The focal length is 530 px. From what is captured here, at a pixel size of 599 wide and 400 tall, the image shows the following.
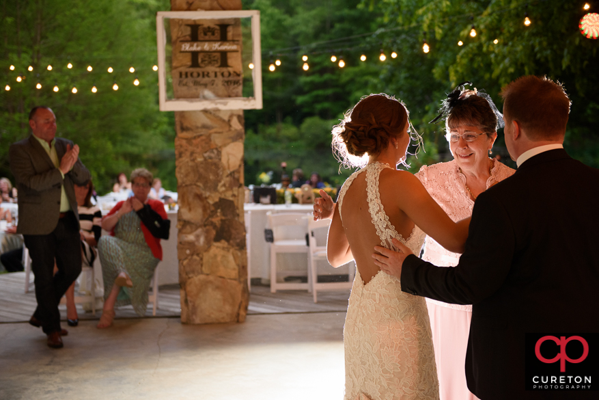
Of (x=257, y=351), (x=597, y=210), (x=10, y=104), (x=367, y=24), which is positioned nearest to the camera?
(x=597, y=210)

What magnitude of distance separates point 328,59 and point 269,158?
451cm

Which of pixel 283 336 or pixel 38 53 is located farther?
pixel 38 53

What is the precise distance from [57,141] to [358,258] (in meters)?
3.33

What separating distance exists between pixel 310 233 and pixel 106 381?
2580mm

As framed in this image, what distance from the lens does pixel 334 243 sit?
1886 millimetres

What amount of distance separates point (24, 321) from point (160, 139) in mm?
15027

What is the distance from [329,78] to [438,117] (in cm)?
1942

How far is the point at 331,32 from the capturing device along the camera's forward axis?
67.3ft

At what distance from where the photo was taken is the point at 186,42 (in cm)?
438

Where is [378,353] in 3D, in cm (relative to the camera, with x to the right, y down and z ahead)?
(25, 48, 167)

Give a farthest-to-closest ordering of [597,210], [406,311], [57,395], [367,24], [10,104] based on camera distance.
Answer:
[367,24] → [10,104] → [57,395] → [406,311] → [597,210]

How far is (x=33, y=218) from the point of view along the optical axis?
3943mm

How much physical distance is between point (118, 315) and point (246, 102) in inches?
92.2

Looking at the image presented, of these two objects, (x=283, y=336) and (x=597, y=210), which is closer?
(x=597, y=210)

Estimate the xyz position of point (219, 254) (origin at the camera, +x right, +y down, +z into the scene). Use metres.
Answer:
(-0.68, 0.47, 4.52)

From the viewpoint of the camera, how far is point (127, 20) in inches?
671

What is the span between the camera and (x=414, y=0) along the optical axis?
10.2 m

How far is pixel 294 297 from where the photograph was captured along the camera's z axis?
18.3ft

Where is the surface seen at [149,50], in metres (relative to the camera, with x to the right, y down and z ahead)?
(-5.02, -4.97, 17.72)

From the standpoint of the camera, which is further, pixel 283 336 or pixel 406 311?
pixel 283 336

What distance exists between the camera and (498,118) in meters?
2.24

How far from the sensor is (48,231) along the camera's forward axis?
398 cm
